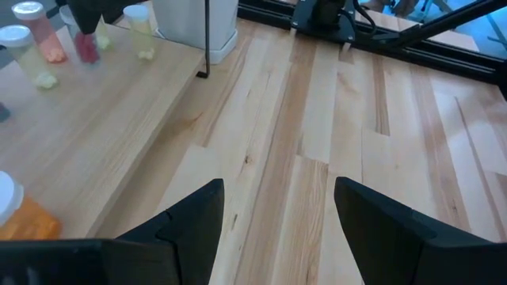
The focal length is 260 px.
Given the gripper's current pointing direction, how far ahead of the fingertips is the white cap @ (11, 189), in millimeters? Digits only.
36
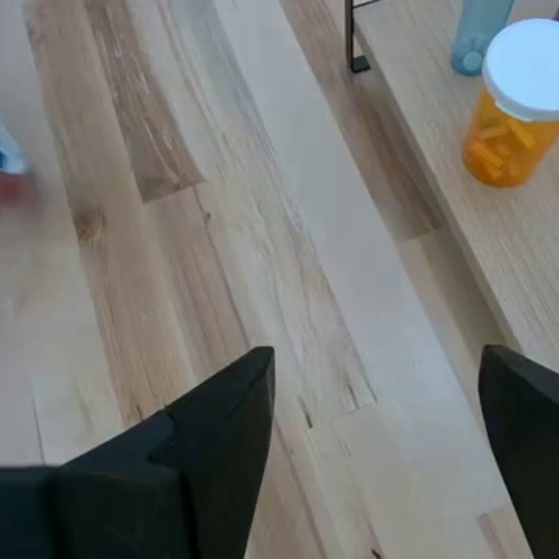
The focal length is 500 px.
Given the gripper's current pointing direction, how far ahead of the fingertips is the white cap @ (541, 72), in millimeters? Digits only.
117
